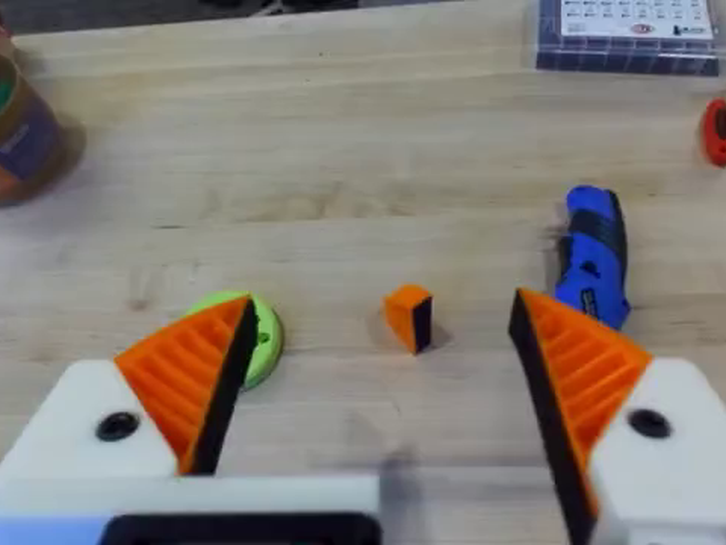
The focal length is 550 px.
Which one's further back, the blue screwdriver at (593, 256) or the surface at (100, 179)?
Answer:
the surface at (100, 179)
